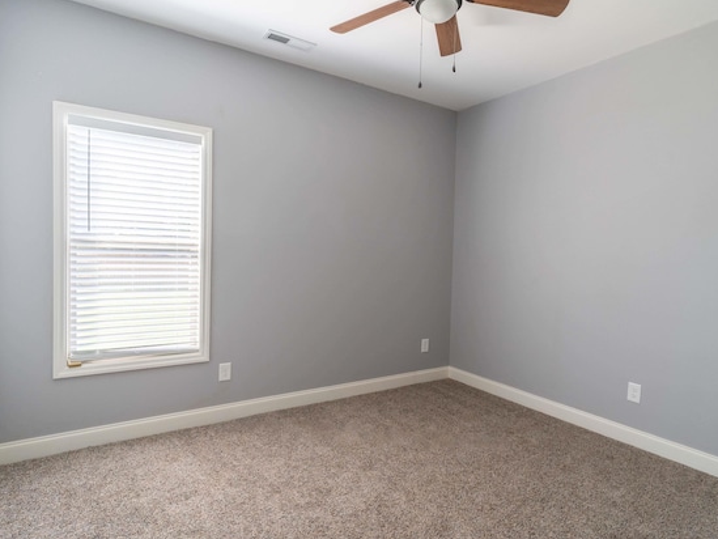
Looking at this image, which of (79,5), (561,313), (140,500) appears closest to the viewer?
(140,500)

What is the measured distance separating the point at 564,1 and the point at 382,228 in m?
2.25

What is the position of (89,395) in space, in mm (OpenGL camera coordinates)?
(-1639, -770, -2723)

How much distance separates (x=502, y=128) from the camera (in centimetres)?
376

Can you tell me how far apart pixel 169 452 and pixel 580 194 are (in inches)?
130

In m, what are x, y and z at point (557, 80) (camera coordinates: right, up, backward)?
(1.56, 1.48, -3.31)

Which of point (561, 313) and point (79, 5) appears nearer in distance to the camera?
point (79, 5)

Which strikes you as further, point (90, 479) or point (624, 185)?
point (624, 185)

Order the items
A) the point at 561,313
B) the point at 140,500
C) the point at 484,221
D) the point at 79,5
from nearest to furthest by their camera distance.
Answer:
the point at 140,500
the point at 79,5
the point at 561,313
the point at 484,221

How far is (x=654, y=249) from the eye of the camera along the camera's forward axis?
2742 millimetres

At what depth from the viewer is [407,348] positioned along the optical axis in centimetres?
405

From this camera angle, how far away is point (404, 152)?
3.92 meters

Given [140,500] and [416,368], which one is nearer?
[140,500]

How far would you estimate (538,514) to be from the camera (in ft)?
6.73

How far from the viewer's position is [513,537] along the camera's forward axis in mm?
1893

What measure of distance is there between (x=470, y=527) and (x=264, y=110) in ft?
9.58

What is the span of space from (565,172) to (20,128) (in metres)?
3.56

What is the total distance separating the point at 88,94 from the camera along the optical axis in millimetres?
2633

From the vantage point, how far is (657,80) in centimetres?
272

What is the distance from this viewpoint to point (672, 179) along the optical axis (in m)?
2.65

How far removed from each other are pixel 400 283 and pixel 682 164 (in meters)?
2.26

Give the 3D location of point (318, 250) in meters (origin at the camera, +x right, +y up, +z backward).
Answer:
(-0.32, 0.15, -3.51)

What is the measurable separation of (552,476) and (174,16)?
3519mm
